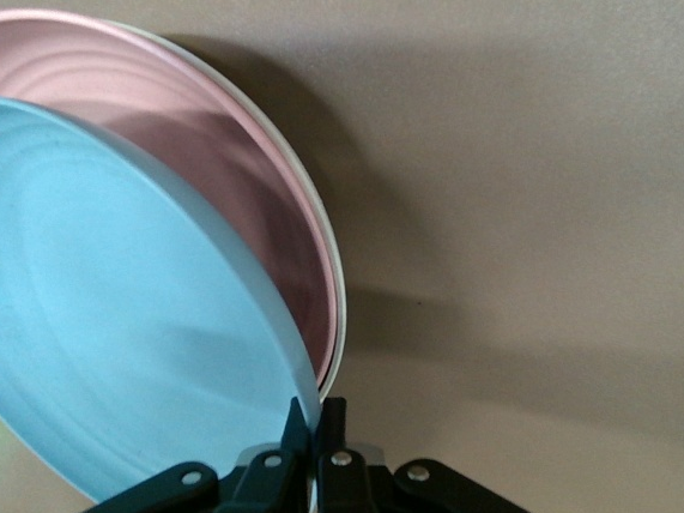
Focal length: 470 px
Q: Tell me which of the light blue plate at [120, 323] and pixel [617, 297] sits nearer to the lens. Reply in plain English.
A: Pixel [617, 297] is in front.
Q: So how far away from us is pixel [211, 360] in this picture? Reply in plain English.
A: About 18.3 centimetres from the camera.
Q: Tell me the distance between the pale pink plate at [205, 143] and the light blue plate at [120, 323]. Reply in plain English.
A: roughly 8.3 centimetres
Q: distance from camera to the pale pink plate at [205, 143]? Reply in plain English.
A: Roughly 16.8 centimetres.
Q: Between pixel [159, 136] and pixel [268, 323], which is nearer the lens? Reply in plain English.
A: Pixel [268, 323].
